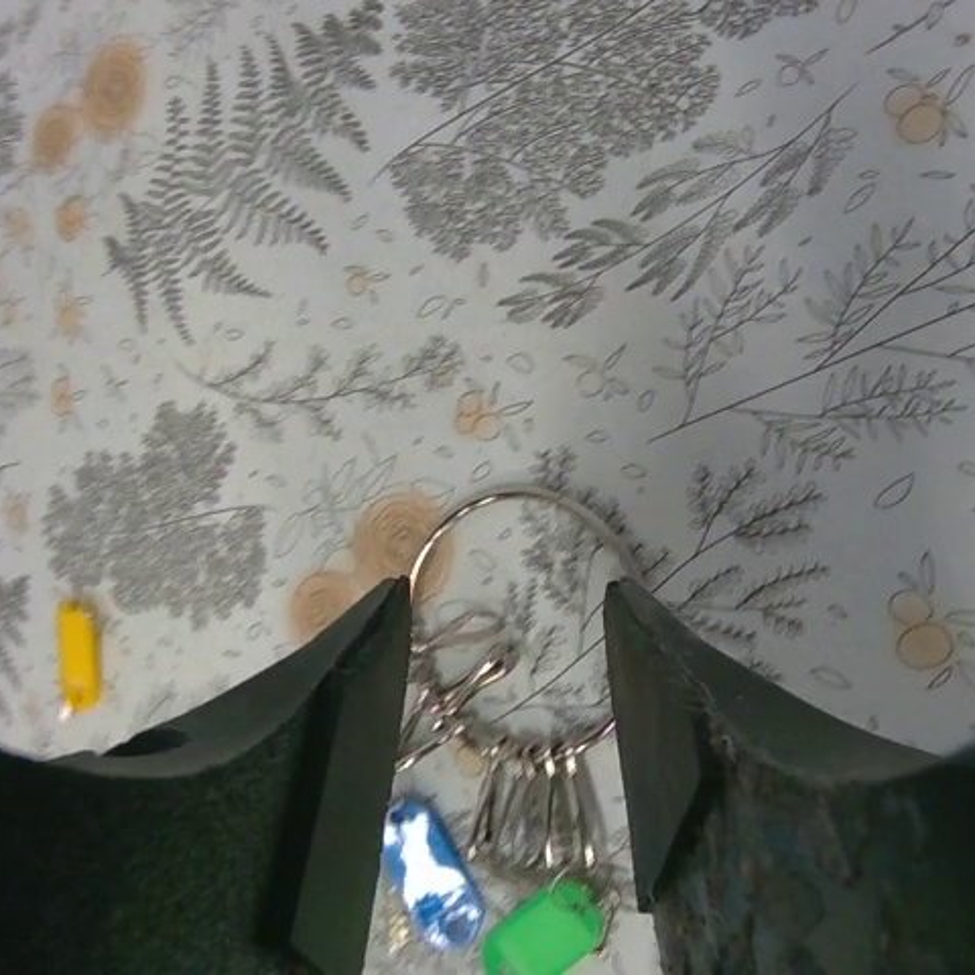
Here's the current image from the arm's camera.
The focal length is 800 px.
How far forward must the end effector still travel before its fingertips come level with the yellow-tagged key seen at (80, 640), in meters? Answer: 0.084 m.
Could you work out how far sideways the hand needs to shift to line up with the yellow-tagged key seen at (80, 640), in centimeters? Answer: Left by 18.2 cm.
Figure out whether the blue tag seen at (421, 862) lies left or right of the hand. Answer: Left.
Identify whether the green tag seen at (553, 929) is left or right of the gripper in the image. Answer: Right.
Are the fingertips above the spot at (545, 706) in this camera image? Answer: Yes.
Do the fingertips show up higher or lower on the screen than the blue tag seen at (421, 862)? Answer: Higher.
